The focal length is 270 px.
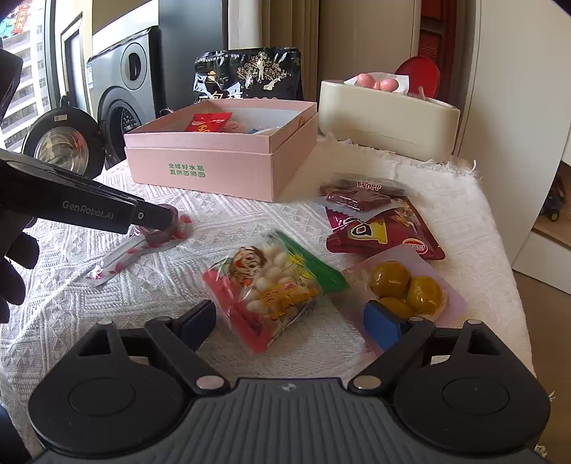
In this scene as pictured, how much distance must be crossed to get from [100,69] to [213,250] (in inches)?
46.67

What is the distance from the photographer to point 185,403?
0.05 m

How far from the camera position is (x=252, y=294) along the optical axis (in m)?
0.15

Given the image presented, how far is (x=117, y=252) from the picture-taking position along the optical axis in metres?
0.19

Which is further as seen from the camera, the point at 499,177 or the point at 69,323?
the point at 499,177

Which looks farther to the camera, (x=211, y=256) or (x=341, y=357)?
(x=211, y=256)

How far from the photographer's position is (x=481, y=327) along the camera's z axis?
73mm

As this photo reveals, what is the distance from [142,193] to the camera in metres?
0.27

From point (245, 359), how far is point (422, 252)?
0.484 feet

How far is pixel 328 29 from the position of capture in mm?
632

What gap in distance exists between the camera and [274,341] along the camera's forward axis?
0.14 meters

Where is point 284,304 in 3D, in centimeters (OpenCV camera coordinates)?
(-0.3, 3.5, 14.6)

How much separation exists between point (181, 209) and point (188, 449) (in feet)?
0.78

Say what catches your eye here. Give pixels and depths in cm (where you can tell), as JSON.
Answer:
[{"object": "dark red packet", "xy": [382, 236], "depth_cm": 19.4}, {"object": "clear-wrapped brown snack", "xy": [357, 196]}, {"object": "pink box", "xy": [200, 168], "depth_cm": 25.2}, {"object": "lollipop", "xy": [175, 230], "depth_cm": 20.8}]

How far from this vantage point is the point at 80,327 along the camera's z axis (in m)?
0.13

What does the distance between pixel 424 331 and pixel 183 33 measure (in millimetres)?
840

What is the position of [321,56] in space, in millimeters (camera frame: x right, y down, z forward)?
(105, -600, 699)

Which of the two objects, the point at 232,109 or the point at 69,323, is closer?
the point at 69,323
